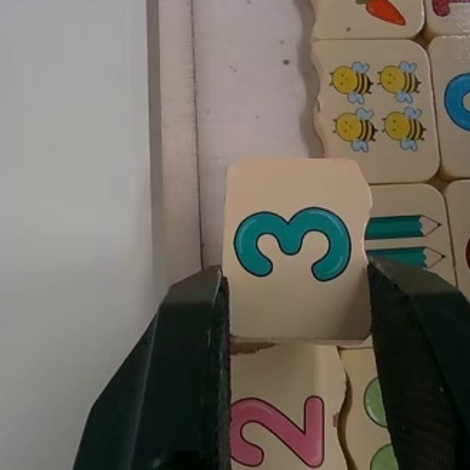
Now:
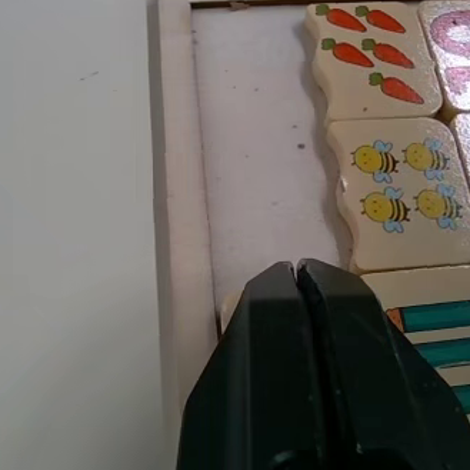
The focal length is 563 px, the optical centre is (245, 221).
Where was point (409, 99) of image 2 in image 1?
[392, 19]
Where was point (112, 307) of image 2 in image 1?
[112, 206]
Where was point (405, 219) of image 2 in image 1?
[371, 139]
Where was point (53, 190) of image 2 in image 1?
[59, 98]
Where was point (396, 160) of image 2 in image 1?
[371, 82]
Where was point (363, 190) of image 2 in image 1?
[336, 110]
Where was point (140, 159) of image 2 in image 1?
[137, 70]
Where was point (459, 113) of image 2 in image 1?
[438, 36]
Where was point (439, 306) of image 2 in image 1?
[390, 218]
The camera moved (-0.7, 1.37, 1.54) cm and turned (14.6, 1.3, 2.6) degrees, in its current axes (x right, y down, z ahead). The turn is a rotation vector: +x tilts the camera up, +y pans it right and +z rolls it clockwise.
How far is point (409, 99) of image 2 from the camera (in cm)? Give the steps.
In image 1: (392, 19)
Lens distortion: small
Without the rotation = (392, 19) rotated by (-14.6, -1.3, -2.6) degrees = (365, 165)
Disparity in y = 165 − 99 = 66 px
Pixels from centre = 165 − 221 = -56 px
Depth = (focal length × move down − pixels from centre × move ahead) ÷ disparity = (563 × 1.37 − (-56) × 1.54) ÷ 66 = (771.31 − (-86.24)) ÷ 66 = 857.55 ÷ 66 = 13.0 cm
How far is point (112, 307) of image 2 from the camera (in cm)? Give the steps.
In image 1: (112, 206)
Lens distortion: small
Without the rotation = (112, 206) rotated by (-14.6, -1.3, -2.6) degrees = (97, 359)
Disparity in y = 359 − 307 = 52 px
Pixels from centre = 359 − 221 = 138 px
Depth = (focal length × move down − pixels from centre × move ahead) ÷ disparity = (563 × 1.37 − 138 × 1.54) ÷ 52 = (771.31 − 212.52) ÷ 52 = 558.79 ÷ 52 = 10.7 cm
